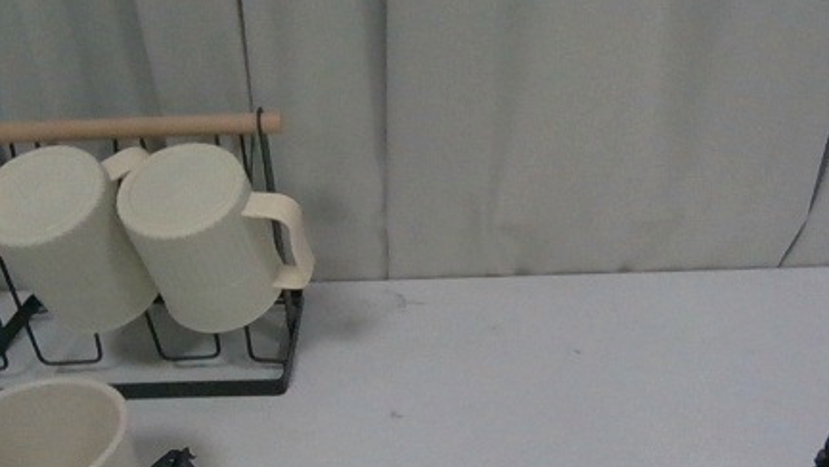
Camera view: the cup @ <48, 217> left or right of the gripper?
left
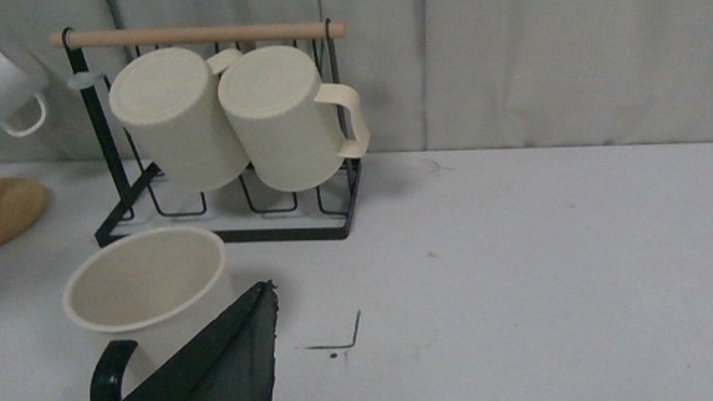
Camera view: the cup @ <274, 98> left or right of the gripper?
left
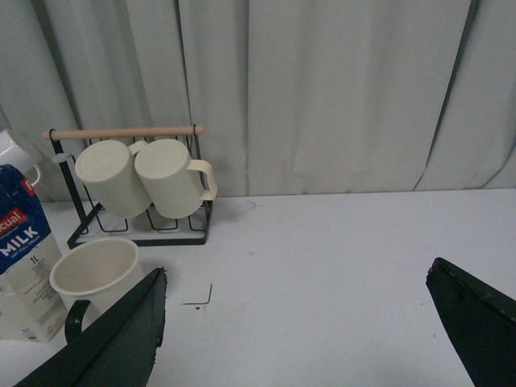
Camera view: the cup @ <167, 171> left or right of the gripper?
left
